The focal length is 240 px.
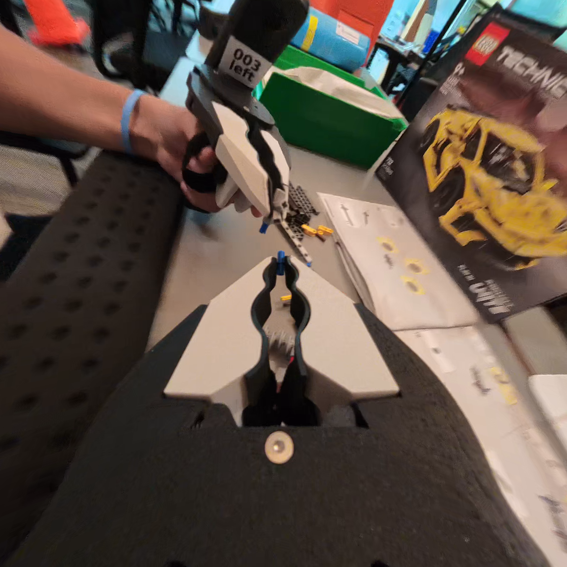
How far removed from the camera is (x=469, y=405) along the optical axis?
27.4 cm

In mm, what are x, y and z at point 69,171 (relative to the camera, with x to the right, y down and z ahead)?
(-617, -324, 685)

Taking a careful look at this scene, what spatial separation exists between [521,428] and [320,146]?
54.3cm

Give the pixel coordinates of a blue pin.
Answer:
(280, 260)

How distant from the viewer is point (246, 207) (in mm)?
209

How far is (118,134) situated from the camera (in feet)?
0.86

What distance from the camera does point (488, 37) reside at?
0.35 metres

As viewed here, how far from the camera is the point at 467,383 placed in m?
0.29

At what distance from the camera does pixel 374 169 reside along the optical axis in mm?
563

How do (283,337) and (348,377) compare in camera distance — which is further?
(283,337)

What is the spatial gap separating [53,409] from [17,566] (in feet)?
0.47

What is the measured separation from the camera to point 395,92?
10.773 ft

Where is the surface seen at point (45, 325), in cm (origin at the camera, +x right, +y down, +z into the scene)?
(-16.4, 2.9, 16.3)

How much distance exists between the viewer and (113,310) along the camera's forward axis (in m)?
0.18

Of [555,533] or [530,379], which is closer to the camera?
[555,533]

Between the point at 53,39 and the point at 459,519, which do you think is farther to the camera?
the point at 53,39

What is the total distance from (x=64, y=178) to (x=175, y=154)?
1.24 metres

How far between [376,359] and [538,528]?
334 mm
